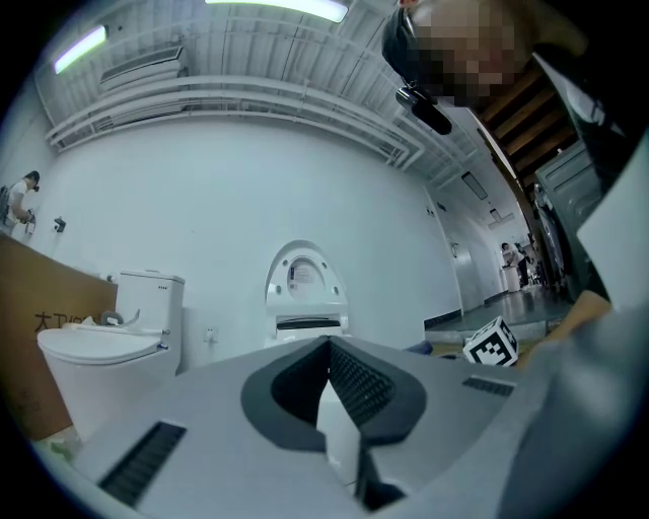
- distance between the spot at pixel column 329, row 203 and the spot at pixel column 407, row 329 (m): 1.24
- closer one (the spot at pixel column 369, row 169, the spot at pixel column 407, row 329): spot at pixel column 407, row 329
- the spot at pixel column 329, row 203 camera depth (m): 1.22
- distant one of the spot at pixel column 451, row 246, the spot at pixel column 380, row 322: spot at pixel column 451, row 246
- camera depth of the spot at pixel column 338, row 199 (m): 1.28
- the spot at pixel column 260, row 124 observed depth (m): 1.29
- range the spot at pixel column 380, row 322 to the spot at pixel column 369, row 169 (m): 1.69
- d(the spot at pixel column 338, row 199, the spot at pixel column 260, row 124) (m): 1.29
